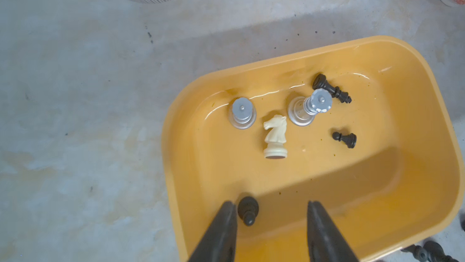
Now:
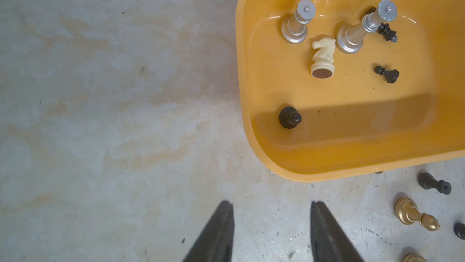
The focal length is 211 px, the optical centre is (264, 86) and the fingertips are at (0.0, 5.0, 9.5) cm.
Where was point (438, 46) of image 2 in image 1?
[394, 99]
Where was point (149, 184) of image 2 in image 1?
out of view
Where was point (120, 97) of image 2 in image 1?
[71, 224]
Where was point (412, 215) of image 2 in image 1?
out of view
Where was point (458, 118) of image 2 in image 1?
[423, 178]
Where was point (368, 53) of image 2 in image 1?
[324, 119]
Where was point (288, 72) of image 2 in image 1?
[242, 158]
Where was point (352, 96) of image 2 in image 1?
[312, 169]
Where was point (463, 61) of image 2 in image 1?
[418, 118]
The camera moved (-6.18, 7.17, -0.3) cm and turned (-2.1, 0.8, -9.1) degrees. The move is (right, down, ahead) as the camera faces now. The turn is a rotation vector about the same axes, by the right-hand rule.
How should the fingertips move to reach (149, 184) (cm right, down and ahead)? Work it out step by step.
Match in image 1: out of view, so can't triangulate
Depth by eye ~ 19.3 cm
Right of the camera ~ -10.6 cm
Down from the camera ~ 8.3 cm
Offset = (right, down, depth) - fingertips = (-10.6, 8.3, 19.3) - (0.0, 5.0, 9.5) = (-10.6, 3.3, 9.8) cm
If I closed now, would that point be between the fingertips? no
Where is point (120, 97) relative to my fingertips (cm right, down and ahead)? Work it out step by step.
Match in image 1: (71, 224)
Lens distortion: small, but non-square pixels can throw off triangulation
Depth by eye ~ 19.7 cm
Right of the camera = (x - centre x) * depth / focal length = (120 - 264) * 19.7 / 211 = -13.4 cm
Down from the camera = (y - centre y) * depth / focal length = (97 - 86) * 19.7 / 211 = 1.0 cm
Offset = (right, down, depth) - fingertips = (-13.4, 1.0, 19.7) - (0.0, 5.0, 9.5) = (-13.4, -4.0, 10.2) cm
If I closed now, would that point be between the fingertips? no
